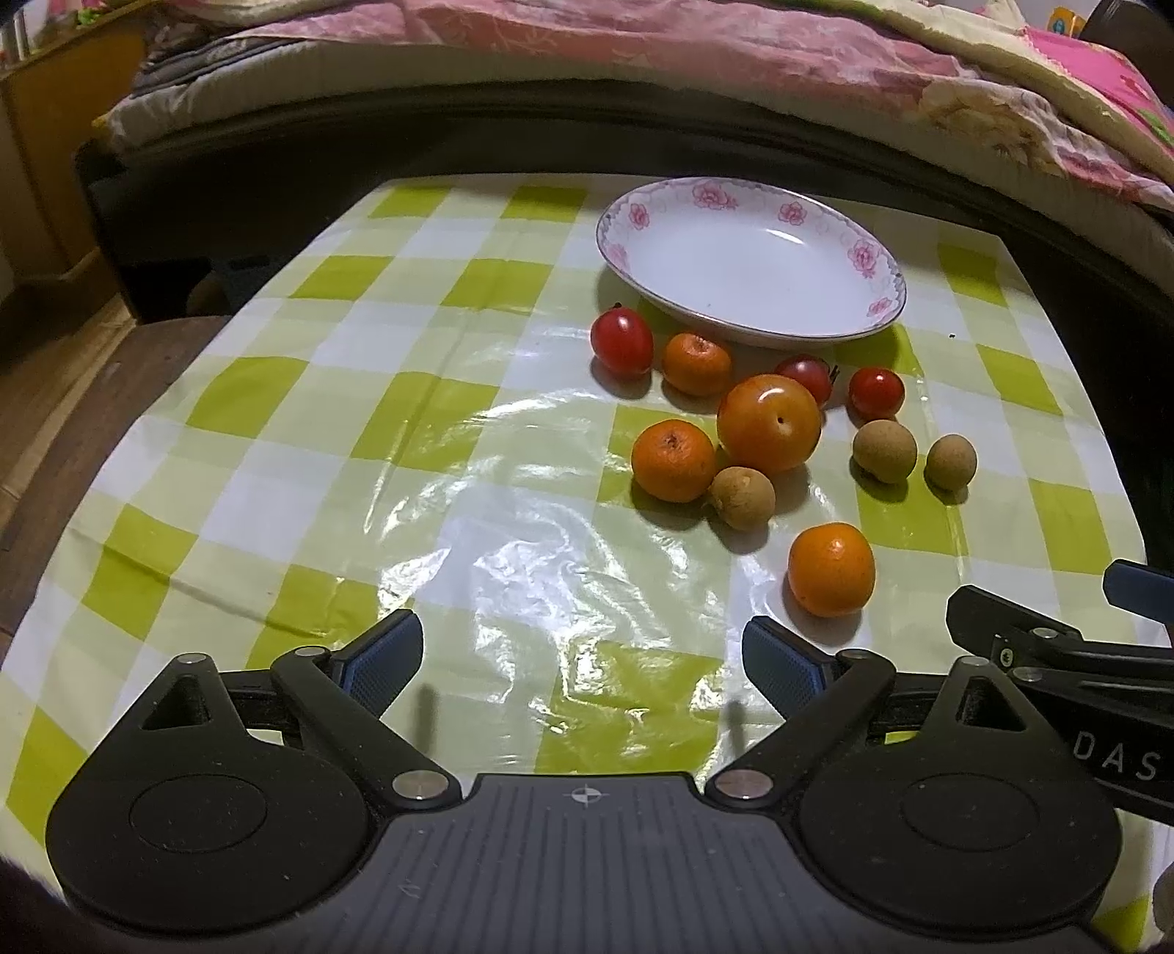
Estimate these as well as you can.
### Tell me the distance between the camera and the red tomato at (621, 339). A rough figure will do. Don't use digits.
Twenty-five centimetres

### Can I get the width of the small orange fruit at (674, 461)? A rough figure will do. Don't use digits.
Three centimetres

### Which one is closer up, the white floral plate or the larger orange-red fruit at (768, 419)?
The larger orange-red fruit

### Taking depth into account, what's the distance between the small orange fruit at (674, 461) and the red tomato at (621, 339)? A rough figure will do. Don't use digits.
Eight centimetres

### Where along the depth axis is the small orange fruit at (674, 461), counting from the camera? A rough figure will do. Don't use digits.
Twenty-one centimetres

